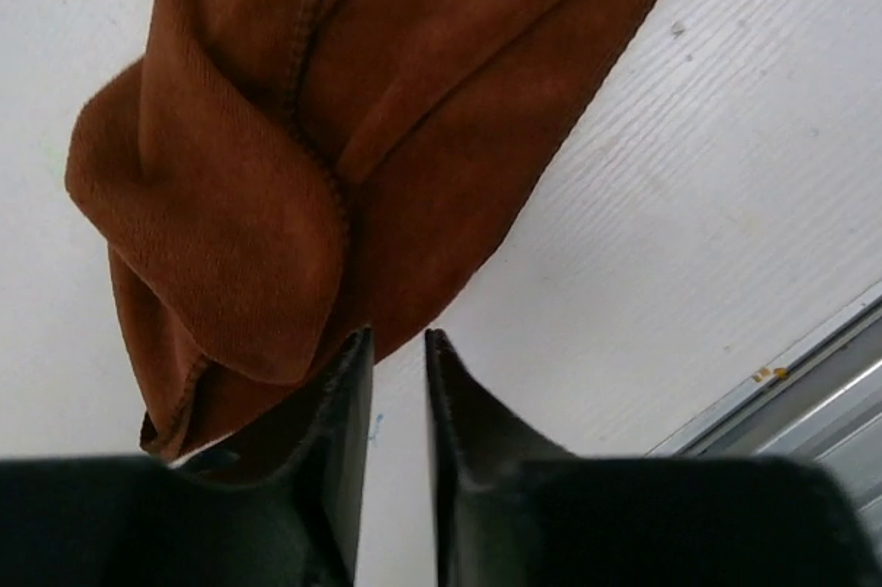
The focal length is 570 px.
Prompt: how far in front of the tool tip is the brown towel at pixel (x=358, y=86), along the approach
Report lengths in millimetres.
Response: 82 mm.

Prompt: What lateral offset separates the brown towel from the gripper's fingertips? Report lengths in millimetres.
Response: 15 mm to the left.

